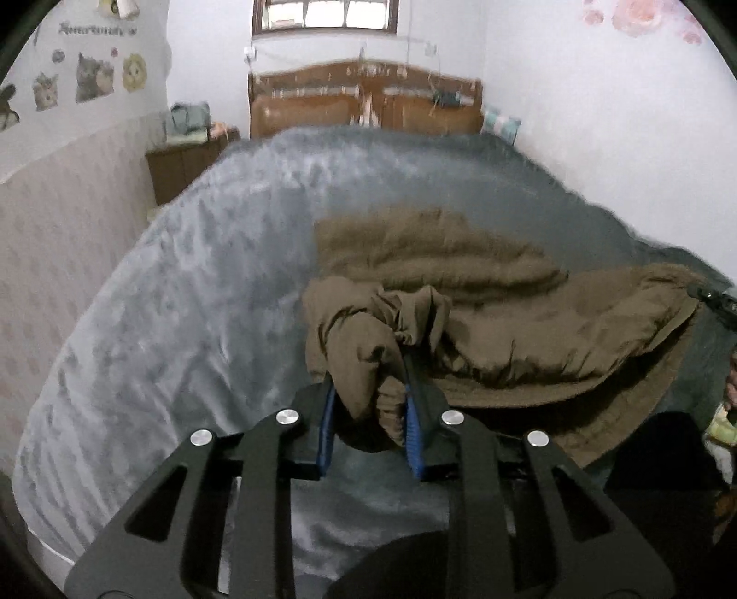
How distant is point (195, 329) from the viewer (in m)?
0.344

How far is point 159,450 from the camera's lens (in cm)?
20.9

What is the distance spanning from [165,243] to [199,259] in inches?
6.68

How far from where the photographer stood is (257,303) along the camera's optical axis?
1.314 ft

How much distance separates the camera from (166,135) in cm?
146.8

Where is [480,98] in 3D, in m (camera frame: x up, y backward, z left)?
(1.597, -1.768, -0.915)

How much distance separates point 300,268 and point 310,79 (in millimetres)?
1876

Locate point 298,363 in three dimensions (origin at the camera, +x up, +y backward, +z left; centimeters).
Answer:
(-8.3, -32.7, 8.4)

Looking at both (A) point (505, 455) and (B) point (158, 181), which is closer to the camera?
(A) point (505, 455)

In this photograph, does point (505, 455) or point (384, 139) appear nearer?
point (505, 455)

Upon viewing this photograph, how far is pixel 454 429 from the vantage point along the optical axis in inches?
2.77

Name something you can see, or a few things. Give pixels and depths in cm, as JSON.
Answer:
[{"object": "grey plush bed cover", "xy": [194, 286], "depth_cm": 41.7}]

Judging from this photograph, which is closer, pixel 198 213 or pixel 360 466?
pixel 360 466

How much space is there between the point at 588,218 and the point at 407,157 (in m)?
0.895

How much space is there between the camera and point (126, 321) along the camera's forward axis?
13.03 inches

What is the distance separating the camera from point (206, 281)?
43.2 centimetres

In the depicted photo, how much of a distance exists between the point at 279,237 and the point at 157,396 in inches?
15.92

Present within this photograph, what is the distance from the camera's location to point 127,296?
37.9 centimetres
